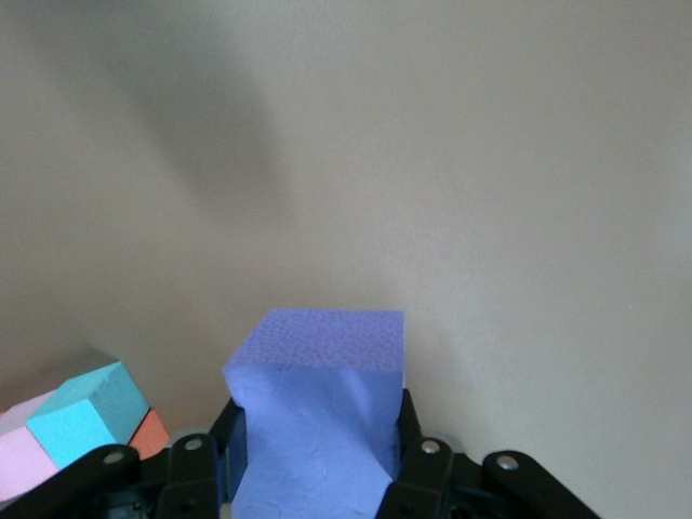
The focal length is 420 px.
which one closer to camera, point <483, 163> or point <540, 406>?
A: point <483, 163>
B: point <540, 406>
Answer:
A: point <483, 163>
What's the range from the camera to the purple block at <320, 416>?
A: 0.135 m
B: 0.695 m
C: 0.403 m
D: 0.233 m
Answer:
A: 0.135 m
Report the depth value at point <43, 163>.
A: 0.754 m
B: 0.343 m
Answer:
B: 0.343 m
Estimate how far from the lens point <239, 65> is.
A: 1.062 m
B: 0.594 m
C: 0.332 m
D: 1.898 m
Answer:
C: 0.332 m
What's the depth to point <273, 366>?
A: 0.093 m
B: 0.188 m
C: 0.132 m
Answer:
C: 0.132 m
